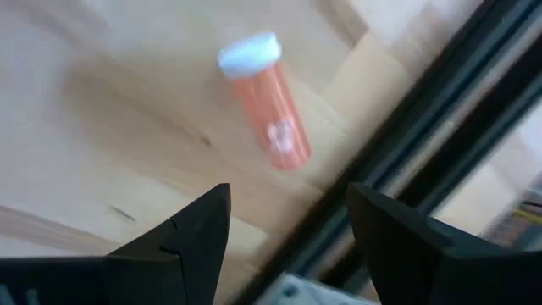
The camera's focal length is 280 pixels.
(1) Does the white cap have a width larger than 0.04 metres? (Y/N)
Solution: N.
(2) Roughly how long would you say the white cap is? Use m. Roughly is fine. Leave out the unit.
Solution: 0.03
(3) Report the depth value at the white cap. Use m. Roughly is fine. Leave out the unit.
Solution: 0.12
